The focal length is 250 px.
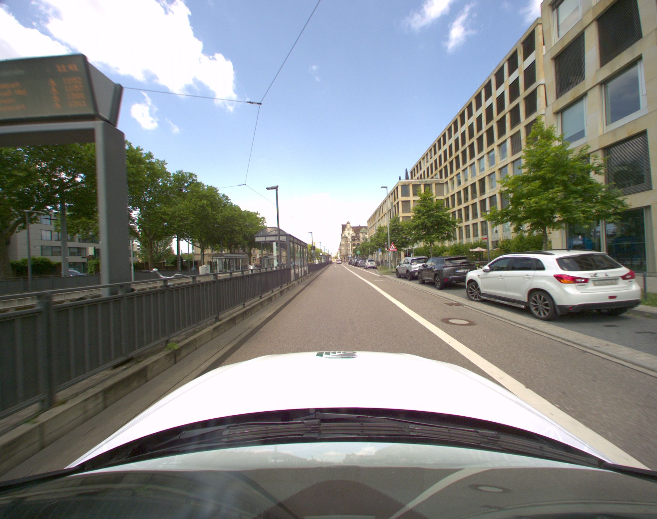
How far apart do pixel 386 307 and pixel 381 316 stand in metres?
1.30

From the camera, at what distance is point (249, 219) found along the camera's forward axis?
6283cm

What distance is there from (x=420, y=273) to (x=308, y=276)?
8.75 metres

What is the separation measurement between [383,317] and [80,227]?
4330cm

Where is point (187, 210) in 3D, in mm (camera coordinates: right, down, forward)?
(-19457, -6243, 32877)

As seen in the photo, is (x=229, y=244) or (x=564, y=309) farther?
(x=229, y=244)

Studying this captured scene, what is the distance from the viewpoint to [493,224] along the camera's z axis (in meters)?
11.2

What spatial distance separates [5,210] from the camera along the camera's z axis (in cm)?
2167

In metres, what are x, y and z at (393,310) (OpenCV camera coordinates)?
(1.79, 1.54, 7.31)

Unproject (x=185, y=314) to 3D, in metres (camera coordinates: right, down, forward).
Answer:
(-2.36, 0.88, 3.93)

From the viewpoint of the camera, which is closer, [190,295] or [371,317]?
[190,295]

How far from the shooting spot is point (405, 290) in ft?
39.1

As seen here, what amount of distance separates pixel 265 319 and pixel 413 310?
4286 millimetres

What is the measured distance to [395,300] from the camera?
9130 mm

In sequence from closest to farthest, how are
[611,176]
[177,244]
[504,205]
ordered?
[504,205]
[611,176]
[177,244]

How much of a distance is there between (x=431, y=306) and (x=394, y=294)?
9.66ft

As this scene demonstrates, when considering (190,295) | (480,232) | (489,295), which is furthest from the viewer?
(480,232)

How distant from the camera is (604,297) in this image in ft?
16.8

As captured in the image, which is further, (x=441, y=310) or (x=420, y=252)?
(x=420, y=252)

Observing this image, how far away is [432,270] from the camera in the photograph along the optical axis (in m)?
12.3

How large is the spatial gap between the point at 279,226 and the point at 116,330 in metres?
9.13

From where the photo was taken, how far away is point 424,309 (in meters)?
7.48

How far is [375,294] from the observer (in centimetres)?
1081
